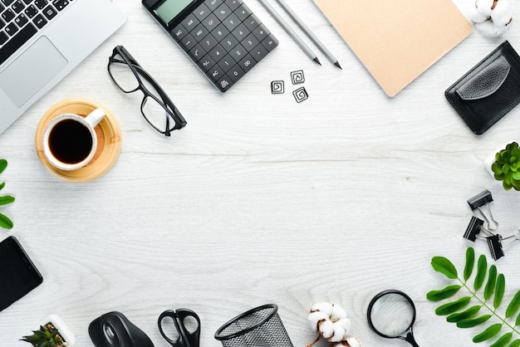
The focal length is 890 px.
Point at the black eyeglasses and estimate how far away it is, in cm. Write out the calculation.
Location: (150, 90)
Opposite edges: (112, 51), (176, 129)
Apparent size = sqrt((176 - 112)^2 + (129 - 51)^2) = 101 px
True size: about 13.6 cm
Distance from the camera = focal length * true size / apparent size = 890 * 13.6 / 101 = 119.8 cm
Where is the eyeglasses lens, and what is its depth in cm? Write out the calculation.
Location: (123, 74)
Opposite edges: (113, 58), (132, 90)
Apparent size = sqrt((132 - 113)^2 + (90 - 58)^2) = 37 px
True size: about 5.1 cm
Distance from the camera = focal length * true size / apparent size = 890 * 5.1 / 37 = 122.7 cm
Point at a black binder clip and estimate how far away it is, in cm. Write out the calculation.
Location: (482, 202)
Opposite edges: (477, 194), (494, 229)
Apparent size = sqrt((494 - 477)^2 + (229 - 194)^2) = 39 px
True size: about 5.4 cm
Distance from the camera = focal length * true size / apparent size = 890 * 5.4 / 39 = 123.2 cm
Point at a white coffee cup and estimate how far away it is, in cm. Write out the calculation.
Location: (71, 139)
Opposite edges: (49, 163), (100, 109)
Apparent size = sqrt((100 - 49)^2 + (163 - 109)^2) = 74 px
True size: about 9.7 cm
Distance from the camera = focal length * true size / apparent size = 890 * 9.7 / 74 = 116.7 cm
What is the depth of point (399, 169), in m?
1.23
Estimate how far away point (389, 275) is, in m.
1.24
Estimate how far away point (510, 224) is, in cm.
124.3
